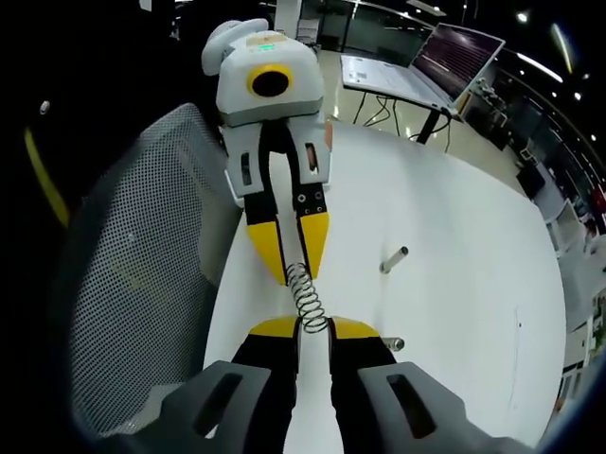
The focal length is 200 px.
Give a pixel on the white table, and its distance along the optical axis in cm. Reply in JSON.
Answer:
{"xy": [454, 228], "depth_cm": 31.5}

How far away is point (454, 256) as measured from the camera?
11.11 inches

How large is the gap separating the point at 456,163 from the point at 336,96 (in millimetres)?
2405

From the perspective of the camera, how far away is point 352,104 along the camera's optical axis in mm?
2130

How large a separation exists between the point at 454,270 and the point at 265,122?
0.340 meters

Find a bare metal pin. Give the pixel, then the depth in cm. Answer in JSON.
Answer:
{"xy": [395, 260], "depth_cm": 22.7}

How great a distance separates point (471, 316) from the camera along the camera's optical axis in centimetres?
22.8

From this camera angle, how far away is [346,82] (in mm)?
308

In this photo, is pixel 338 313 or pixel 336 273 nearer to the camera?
pixel 338 313

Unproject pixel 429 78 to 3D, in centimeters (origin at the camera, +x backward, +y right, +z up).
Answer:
(-35.1, 32.3, 41.6)

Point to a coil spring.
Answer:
(305, 298)

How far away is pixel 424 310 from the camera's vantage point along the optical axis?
23.3 cm

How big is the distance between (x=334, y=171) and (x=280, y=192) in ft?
0.357

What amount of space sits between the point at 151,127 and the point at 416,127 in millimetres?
2741

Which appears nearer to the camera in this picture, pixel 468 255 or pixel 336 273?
pixel 336 273

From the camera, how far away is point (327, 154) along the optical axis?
145 millimetres

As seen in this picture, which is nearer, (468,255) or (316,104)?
(316,104)

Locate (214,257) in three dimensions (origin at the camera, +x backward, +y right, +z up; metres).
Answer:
(-0.251, -0.131, -0.036)

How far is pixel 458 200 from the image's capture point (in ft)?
1.181

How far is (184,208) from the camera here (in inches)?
7.91
